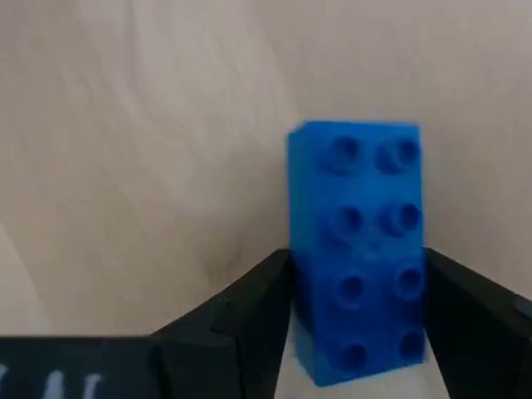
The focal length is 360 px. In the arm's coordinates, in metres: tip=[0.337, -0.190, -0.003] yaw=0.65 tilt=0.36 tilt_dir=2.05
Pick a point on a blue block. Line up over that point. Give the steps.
Blue block: pixel (356, 244)
Where the gripper would land: (351, 262)
Gap right in the image ≈ -0.003 m
Gap up in the image ≈ 0.009 m
Image right, in the arm's axes = (cos(yaw), sin(yaw)) = (cos(0.65), sin(0.65)) = (0.796, 0.605)
Image up, in the arm's axes = (-sin(yaw), cos(yaw)) = (-0.605, 0.796)
Move = gap right * image right + gap up * image up = -0.003 * (0.796, 0.605) + 0.009 * (-0.605, 0.796) = (-0.008, 0.005) m
New position = tip + move = (0.337, -0.190) + (-0.008, 0.005) = (0.329, -0.185) m
Length of the move = sqrt((-0.008)^2 + 0.005^2) = 0.009 m
Lined up to begin with (within 0.02 m)? 0.009 < 0.02, so yes
